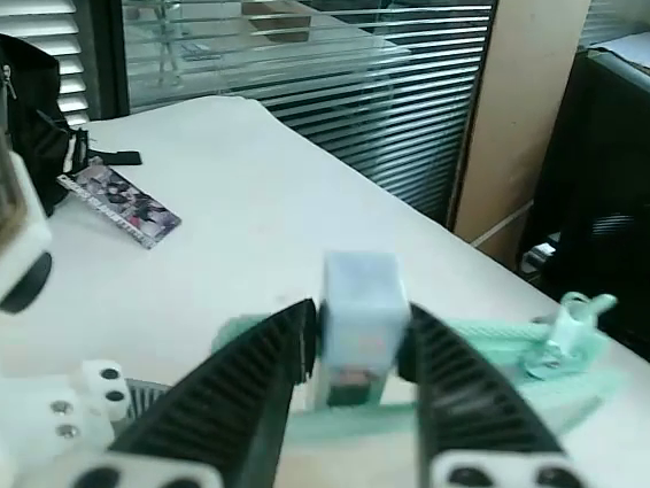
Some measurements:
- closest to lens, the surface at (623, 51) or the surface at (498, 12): The surface at (498, 12).
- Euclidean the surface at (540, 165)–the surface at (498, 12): 56.4 cm.
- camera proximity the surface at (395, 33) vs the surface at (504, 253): The surface at (395, 33).
